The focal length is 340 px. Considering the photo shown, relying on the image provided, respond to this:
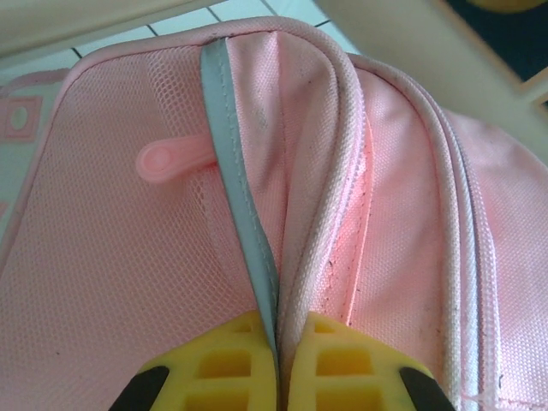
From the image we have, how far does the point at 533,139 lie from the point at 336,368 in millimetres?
638

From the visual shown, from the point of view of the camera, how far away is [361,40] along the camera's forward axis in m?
0.60

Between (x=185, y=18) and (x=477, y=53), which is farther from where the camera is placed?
(x=477, y=53)

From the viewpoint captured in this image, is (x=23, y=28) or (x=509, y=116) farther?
(x=509, y=116)

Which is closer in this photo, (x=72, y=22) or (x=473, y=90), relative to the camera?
(x=72, y=22)

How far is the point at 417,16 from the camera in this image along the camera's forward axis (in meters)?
0.56

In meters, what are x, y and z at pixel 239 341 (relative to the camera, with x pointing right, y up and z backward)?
(-0.007, -0.029, -0.074)

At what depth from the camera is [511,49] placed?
1.649 feet

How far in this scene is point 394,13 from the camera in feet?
1.89

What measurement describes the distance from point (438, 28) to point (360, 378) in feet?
2.09

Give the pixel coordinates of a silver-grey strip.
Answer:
(235, 171)

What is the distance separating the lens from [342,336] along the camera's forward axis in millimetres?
76

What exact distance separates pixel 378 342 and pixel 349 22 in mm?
657

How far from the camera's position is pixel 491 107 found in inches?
21.84

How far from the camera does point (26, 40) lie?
1.192ft

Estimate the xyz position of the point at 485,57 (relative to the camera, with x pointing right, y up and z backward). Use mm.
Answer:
(336, 235, -527)

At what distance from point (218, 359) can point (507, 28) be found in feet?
2.06

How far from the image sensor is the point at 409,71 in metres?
0.61
